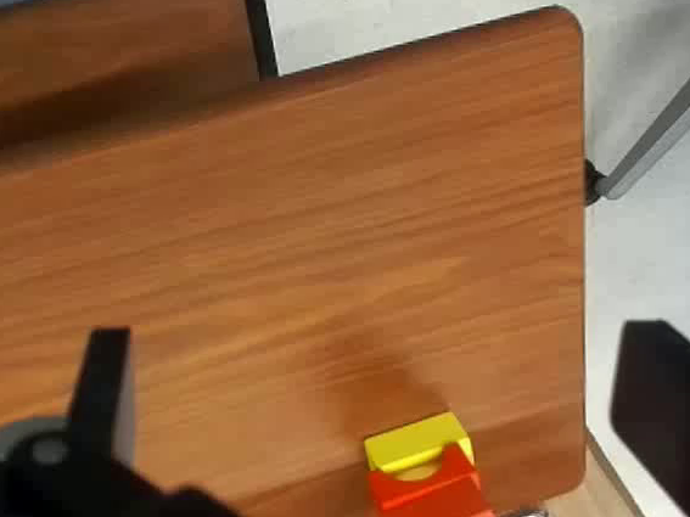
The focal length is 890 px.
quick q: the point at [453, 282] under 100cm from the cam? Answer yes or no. yes
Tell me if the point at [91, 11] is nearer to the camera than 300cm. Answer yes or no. yes
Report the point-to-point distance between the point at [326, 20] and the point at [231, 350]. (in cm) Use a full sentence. Going straight from the point at [326, 20] to the point at [231, 350] covers 83.1cm.
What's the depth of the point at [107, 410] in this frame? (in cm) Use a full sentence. The distance from the camera to the point at [107, 410] is 12.0cm.
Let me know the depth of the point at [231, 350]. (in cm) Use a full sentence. The depth of the point at [231, 350] is 52.6cm.
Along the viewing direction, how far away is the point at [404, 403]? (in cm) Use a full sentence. The point at [404, 403] sits 58.6cm from the camera.
